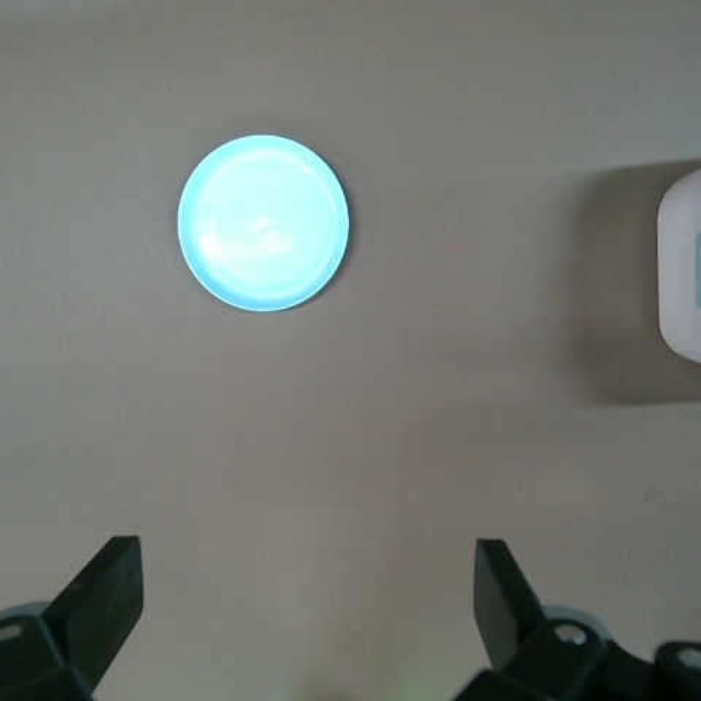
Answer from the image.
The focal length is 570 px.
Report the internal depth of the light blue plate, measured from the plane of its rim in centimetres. 1.2 cm.
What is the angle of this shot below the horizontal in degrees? 83°.
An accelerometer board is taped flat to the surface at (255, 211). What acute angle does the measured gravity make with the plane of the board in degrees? 89°.
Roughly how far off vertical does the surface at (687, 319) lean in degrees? 8°.
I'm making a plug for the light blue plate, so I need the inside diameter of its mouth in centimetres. 16.9 cm.
